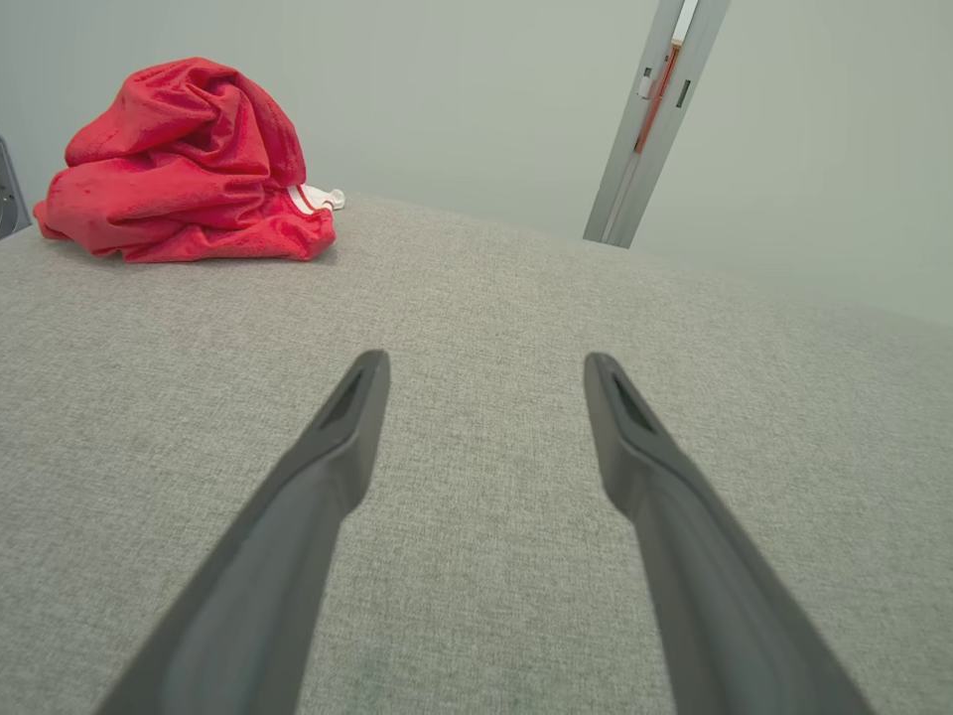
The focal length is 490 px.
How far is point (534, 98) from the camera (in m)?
0.69
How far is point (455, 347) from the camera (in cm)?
27.9
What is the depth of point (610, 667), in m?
0.17
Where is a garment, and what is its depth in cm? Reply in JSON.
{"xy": [178, 187], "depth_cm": 29.0}
